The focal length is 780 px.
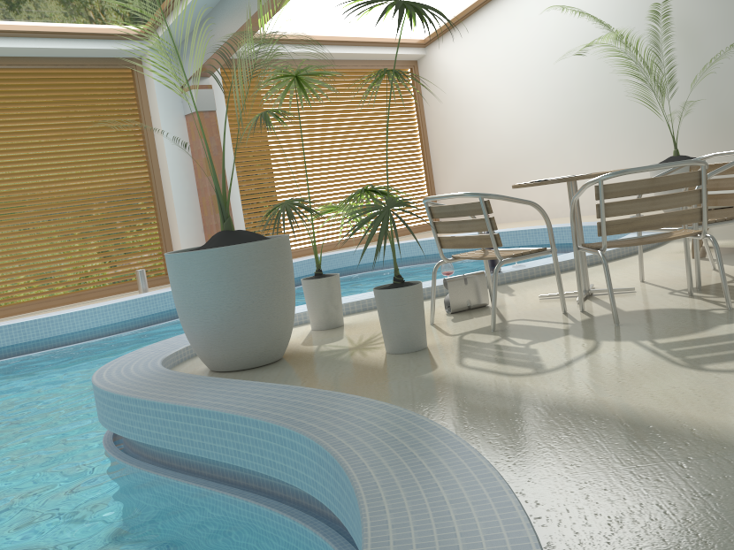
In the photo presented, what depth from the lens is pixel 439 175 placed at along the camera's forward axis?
13.9 meters

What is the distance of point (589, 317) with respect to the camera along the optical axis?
13.4 ft

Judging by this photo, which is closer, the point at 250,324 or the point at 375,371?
the point at 375,371

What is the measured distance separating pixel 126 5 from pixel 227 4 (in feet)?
19.2

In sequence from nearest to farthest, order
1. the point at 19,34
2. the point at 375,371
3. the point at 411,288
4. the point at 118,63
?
the point at 375,371 → the point at 411,288 → the point at 19,34 → the point at 118,63

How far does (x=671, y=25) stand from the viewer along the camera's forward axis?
10490 mm

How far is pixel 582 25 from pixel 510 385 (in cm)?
970

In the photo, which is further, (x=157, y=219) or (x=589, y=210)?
(x=589, y=210)

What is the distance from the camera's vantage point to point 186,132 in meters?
10.4

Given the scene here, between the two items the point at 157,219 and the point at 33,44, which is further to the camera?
the point at 157,219

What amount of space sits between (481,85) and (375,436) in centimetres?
1130

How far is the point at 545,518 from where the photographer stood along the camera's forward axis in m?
1.82

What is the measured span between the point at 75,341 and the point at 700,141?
821 cm

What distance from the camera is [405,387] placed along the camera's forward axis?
318cm

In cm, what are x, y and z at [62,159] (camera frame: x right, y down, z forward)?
(-381, -144, 971)

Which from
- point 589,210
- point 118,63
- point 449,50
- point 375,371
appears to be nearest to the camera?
point 375,371

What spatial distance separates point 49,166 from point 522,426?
8.57 meters

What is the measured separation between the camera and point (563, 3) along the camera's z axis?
11.6 m

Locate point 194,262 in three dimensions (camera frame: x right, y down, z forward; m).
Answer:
(-0.84, -0.06, 3.83)

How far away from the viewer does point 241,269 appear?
3828 millimetres

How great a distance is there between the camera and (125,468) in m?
3.51

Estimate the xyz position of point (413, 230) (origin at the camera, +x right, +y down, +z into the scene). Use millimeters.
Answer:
(803, -776, 13602)

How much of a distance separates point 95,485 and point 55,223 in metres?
7.04
